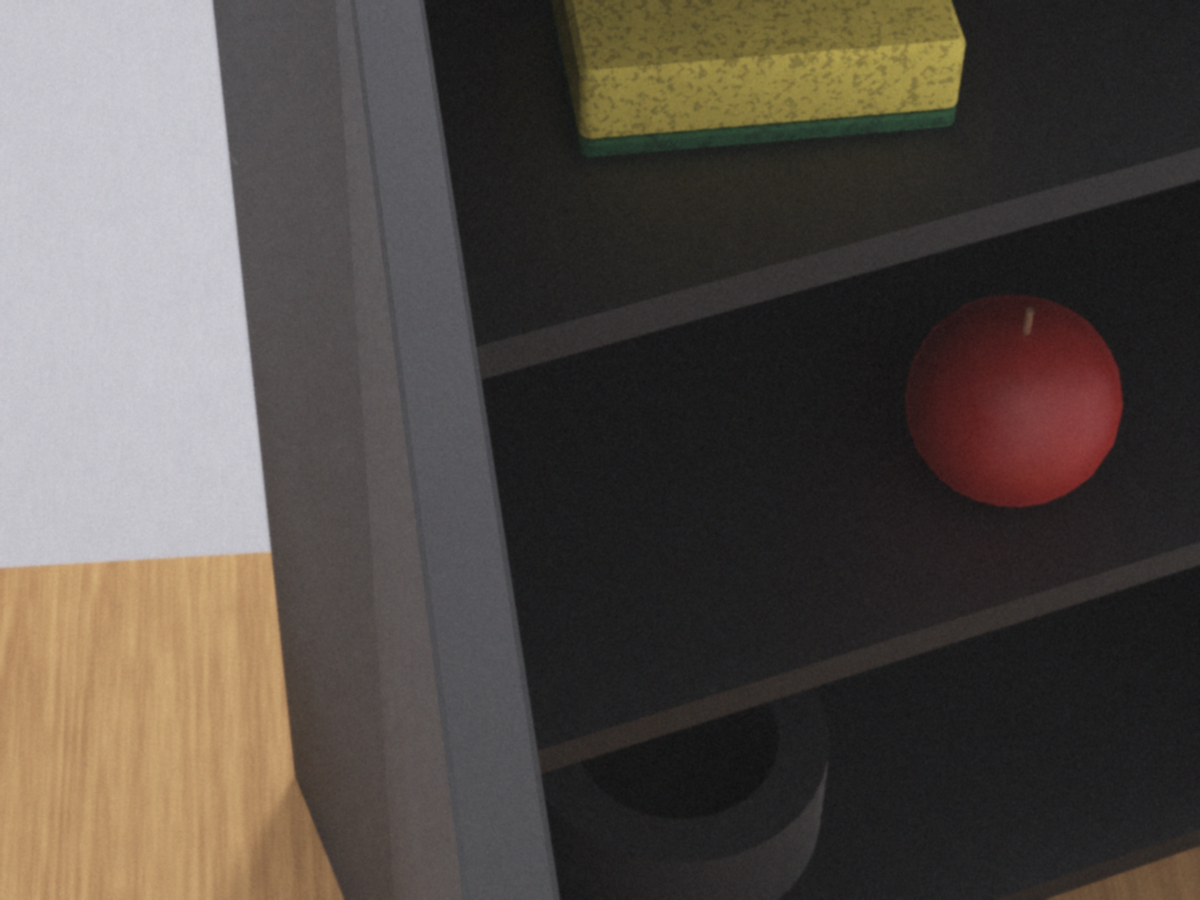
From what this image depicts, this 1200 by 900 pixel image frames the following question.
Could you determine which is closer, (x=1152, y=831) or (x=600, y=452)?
(x=600, y=452)

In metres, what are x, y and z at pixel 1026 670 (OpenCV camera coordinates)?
(0.171, 0.088, 1.161)

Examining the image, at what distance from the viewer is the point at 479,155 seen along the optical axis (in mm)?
803

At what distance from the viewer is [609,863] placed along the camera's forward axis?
105.2 cm

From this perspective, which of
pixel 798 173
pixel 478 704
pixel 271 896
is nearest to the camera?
pixel 478 704

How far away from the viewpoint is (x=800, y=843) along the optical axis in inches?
42.29

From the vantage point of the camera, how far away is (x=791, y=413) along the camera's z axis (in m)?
0.996

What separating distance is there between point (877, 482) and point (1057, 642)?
22.5 cm

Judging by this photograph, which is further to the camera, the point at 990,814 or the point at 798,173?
the point at 990,814

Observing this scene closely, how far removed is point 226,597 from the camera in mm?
1195

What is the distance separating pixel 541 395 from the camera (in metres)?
0.999

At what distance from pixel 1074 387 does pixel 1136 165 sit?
0.443ft

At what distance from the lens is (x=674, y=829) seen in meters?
1.050

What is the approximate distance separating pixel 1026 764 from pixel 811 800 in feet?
0.373

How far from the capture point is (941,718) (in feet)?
3.755

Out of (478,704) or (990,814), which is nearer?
(478,704)

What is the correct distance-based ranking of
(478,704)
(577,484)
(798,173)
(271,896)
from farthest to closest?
1. (271,896)
2. (577,484)
3. (798,173)
4. (478,704)

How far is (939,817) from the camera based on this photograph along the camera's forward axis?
111.3 centimetres

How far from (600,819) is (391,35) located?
54.9cm

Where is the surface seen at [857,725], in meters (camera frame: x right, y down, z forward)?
(0.101, 0.108, 1.142)

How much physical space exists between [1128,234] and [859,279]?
4.04 inches

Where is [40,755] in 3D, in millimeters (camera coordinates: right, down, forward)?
(-220, 120, 1141)

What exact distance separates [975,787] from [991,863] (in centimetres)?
3.5
